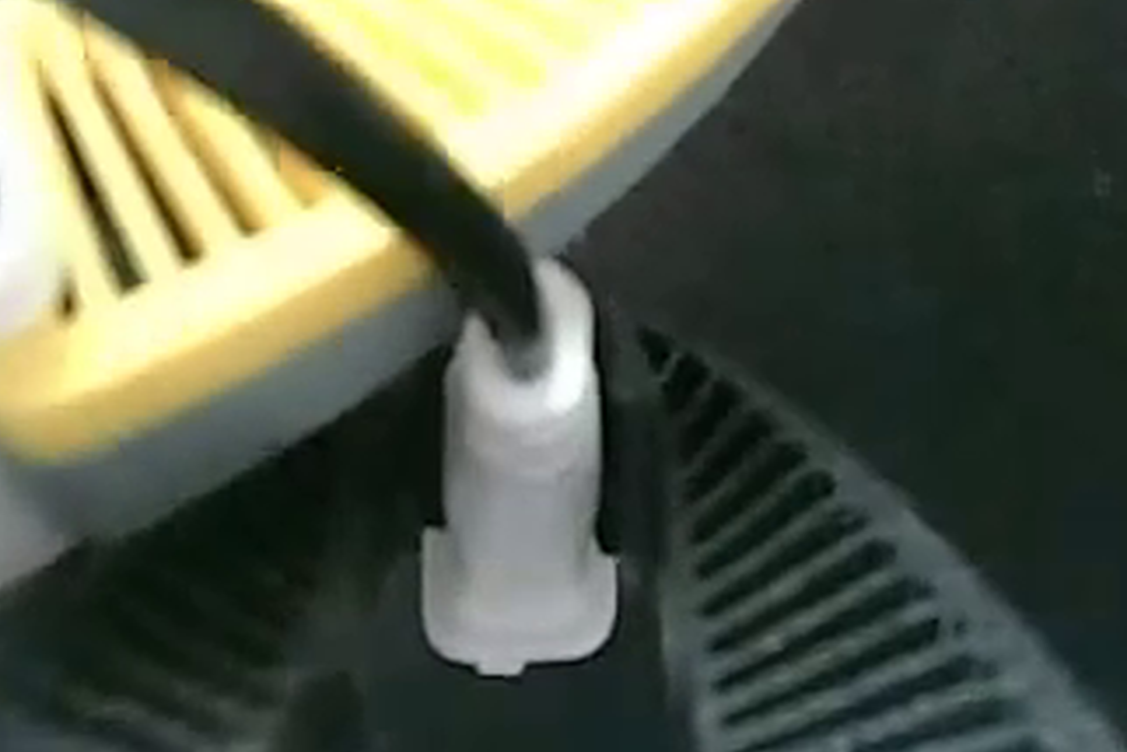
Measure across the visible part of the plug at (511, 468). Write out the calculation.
Physical size: about 1.1 cm
Opposite edges: (442, 468), (600, 468)
Size in the image = 600 - 442 = 158 px
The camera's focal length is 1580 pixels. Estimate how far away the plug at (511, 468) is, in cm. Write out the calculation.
Depth = focal length * physical size / size in the image = 1580 * 1.1 / 158 = 11.0 cm
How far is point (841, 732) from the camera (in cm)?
8.8
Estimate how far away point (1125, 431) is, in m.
0.228
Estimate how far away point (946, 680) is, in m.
0.091
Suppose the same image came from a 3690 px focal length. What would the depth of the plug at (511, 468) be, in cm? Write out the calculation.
Depth = focal length * physical size / size in the image = 3690 * 1.1 / 158 = 25.7 cm
